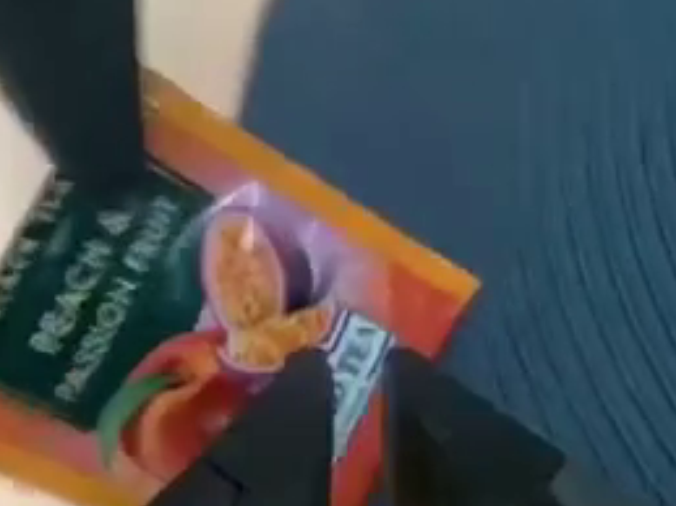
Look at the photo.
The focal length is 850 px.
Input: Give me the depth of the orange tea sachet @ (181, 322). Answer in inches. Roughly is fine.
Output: Depth: 5 in.
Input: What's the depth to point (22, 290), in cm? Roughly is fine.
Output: About 12 cm from the camera.
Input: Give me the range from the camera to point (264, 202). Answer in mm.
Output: Close to 138 mm.
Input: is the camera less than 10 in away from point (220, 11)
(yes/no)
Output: Yes
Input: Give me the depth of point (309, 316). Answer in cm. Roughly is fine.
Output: Depth: 14 cm.
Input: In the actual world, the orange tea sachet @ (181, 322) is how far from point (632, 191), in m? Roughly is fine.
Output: The distance is about 0.09 m.
